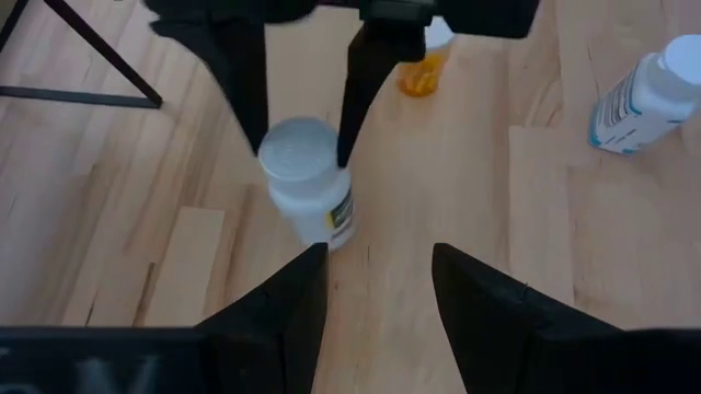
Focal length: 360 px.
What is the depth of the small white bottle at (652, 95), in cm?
23.7
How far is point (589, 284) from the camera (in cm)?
26.6
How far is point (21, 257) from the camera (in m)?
0.301
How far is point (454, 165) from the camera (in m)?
0.301
